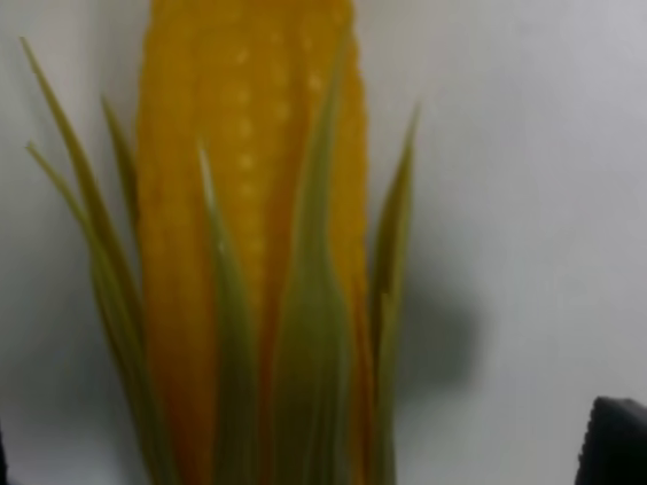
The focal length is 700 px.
How far to the left or right of where the gripper is pointing is the corn at pixel (238, 69), in centimetres? -> The horizontal offset in the image from the tool tip to the corn at pixel (238, 69) is 0.8 centimetres to the left.
Using the camera on my hand, how far up or down is the corn at pixel (238, 69) from where I point, in centimetres? -> Aligning the fingers with the corn at pixel (238, 69), as seen in the wrist camera, takes a vertical move of 6.3 centimetres up.
